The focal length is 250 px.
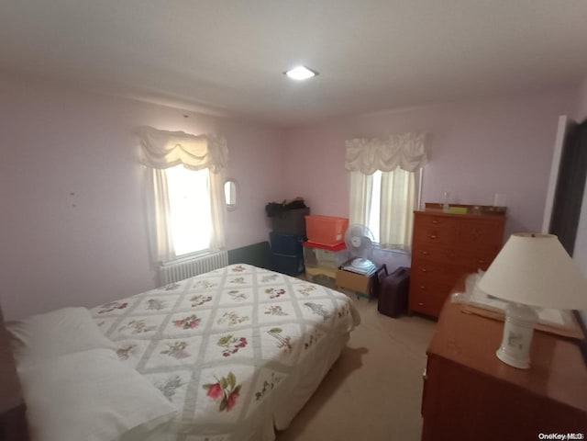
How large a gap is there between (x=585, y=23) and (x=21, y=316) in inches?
159

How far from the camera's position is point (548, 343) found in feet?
3.88

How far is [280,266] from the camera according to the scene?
3898mm

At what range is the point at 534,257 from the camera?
0.96 metres

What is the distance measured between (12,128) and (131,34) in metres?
1.37

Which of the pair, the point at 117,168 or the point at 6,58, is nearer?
the point at 6,58

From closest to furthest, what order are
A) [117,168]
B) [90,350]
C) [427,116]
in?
1. [90,350]
2. [117,168]
3. [427,116]

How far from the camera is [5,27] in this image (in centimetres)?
127

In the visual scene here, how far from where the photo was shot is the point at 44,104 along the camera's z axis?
2.00m

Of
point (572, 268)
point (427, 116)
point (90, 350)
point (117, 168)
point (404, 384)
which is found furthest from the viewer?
point (427, 116)

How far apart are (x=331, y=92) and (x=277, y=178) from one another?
1986 mm

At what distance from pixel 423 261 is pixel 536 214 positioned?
42.8 inches

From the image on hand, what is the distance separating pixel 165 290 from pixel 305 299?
4.04ft

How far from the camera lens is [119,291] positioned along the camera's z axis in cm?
252

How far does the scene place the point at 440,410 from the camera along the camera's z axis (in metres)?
1.11

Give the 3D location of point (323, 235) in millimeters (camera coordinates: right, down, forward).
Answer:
(420, 213, 3582)

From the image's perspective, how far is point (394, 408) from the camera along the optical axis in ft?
5.66

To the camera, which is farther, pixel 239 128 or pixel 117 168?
pixel 239 128

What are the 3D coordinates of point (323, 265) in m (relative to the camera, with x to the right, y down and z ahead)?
(0.43, 0.66, 3.67)

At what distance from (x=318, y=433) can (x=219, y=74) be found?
250 cm

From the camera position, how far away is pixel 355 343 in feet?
7.92

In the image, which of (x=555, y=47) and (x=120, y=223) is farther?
(x=120, y=223)

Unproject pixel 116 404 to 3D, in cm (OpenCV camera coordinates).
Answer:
(-67, 69, 96)
